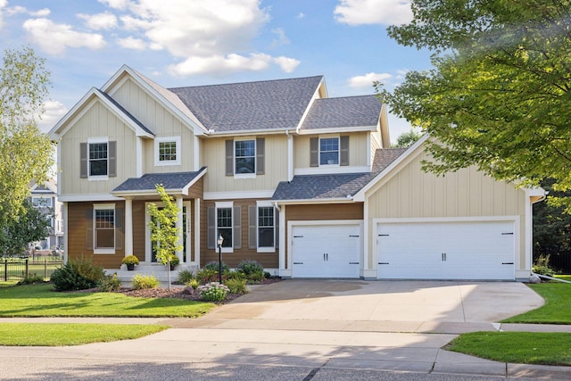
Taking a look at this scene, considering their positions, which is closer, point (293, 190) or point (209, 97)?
point (293, 190)

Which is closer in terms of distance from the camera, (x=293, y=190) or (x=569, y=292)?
(x=569, y=292)

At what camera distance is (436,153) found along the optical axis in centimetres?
1036

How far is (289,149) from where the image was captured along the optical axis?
76.8 feet

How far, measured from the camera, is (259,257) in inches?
918

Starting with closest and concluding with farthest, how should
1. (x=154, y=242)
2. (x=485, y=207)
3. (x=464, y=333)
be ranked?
(x=464, y=333) → (x=485, y=207) → (x=154, y=242)

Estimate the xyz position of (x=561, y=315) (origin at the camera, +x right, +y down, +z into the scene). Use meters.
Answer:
(6.12, 2.77, 12.56)

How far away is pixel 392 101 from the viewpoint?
10547 mm

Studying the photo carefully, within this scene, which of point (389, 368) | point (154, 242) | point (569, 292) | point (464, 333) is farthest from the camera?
point (154, 242)

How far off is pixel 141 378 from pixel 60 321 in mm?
6891

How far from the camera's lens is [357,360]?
29.9 ft

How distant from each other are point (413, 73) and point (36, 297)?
46.2 feet

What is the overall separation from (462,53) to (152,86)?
17.3 m

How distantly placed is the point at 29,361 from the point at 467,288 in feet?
42.3

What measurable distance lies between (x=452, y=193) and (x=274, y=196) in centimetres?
670

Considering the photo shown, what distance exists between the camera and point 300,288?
1894 cm

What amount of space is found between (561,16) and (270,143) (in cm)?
1610

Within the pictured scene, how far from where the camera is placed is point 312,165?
2369cm

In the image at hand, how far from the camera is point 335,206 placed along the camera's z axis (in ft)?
71.7

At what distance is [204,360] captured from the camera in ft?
30.8

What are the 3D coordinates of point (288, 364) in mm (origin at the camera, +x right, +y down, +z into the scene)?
(49, 2742, 8938)

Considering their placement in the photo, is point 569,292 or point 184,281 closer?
point 569,292

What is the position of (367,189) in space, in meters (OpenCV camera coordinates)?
(2.99, -0.03, 20.75)
